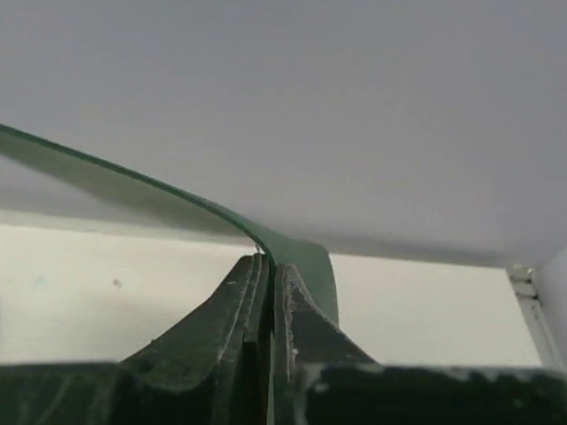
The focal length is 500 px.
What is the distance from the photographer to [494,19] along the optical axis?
45.1cm

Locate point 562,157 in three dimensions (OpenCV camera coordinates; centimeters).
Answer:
(34.0, -6.7, 60.3)

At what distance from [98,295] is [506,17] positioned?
0.514 meters

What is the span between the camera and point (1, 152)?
565mm

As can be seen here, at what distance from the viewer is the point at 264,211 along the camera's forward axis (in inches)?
26.25

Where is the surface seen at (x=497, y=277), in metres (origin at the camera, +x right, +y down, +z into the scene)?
(0.327, 0.100, 0.761)

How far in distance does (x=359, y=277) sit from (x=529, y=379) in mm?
670

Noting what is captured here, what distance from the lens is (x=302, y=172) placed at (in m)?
0.607

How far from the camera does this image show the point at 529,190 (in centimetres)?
65.4

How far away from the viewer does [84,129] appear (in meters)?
0.538

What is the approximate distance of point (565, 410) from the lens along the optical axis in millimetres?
31

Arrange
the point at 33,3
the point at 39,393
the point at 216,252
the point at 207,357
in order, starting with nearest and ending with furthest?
the point at 39,393
the point at 207,357
the point at 33,3
the point at 216,252

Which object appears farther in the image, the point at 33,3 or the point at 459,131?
the point at 459,131

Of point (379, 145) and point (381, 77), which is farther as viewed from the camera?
point (379, 145)

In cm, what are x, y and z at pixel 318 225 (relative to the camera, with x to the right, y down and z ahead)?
(4.9, 1.8, 69.6)

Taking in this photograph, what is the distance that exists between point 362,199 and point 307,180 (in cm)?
8.5

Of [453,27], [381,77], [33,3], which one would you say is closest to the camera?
[33,3]

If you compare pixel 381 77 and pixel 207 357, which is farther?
pixel 381 77

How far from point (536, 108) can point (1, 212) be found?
0.640 metres

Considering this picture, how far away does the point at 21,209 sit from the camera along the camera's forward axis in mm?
630

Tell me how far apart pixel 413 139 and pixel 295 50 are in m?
0.183

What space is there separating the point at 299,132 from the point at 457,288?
352mm

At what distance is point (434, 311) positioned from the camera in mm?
690
